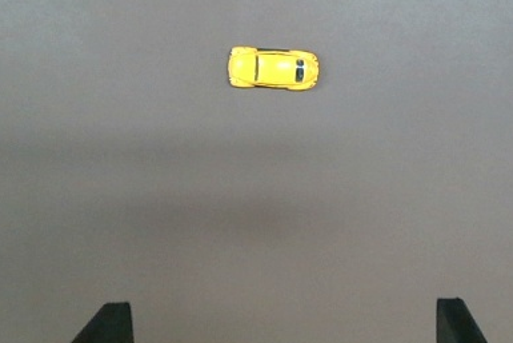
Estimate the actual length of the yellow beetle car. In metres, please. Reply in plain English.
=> Probably 0.106 meters.
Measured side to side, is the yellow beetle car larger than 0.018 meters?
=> Yes.
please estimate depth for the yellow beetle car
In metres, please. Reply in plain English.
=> 0.589 meters.
